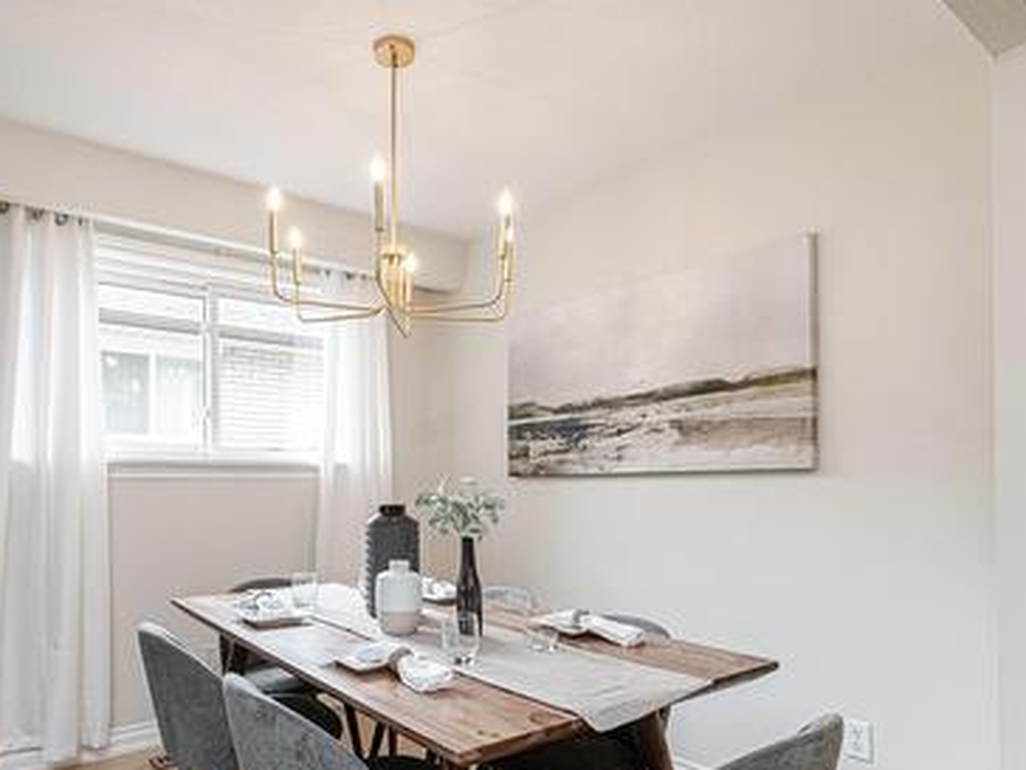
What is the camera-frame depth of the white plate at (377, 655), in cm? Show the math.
Opposite edges: (334, 663), (409, 649)
Actual size across the view: about 17.6 cm
Apparent size = sqrt((409 - 334)^2 + (663 - 649)^2) = 76 px
Focal length: about 730 px
Distance = focal length * actual size / apparent size = 730 * 17.6 / 76 = 169.1 cm
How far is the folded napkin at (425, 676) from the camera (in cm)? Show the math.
Opposite edges: (395, 665), (453, 682)
Actual size across the view: about 12.9 cm
Apparent size = sqrt((453 - 395)^2 + (682 - 665)^2) = 60 px
Distance = focal length * actual size / apparent size = 730 * 12.9 / 60 = 156.9 cm
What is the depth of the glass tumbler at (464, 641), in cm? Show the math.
Opposite edges: (456, 606), (456, 665)
Actual size across the view: about 15.5 cm
Apparent size = 665 - 606 = 59 px
Distance = focal length * actual size / apparent size = 730 * 15.5 / 59 = 191.8 cm
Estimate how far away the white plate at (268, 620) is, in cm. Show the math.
Opposite edges: (241, 621), (303, 619)
Actual size across the view: about 18.5 cm
Apparent size = sqrt((303 - 241)^2 + (621 - 619)^2) = 62 px
Distance = focal length * actual size / apparent size = 730 * 18.5 / 62 = 217.8 cm
